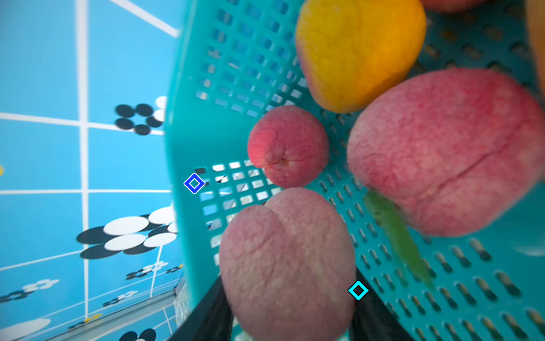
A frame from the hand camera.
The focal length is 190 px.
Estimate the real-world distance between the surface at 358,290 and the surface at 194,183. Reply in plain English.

Measured point to point, the surface at 358,290 and the surface at 194,183 are 0.114 m apart.

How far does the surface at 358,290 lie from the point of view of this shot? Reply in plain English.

The z-distance from the camera to the surface at 358,290 is 0.075 m.

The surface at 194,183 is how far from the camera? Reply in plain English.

The estimated depth of the surface at 194,183 from the camera is 0.134 m.

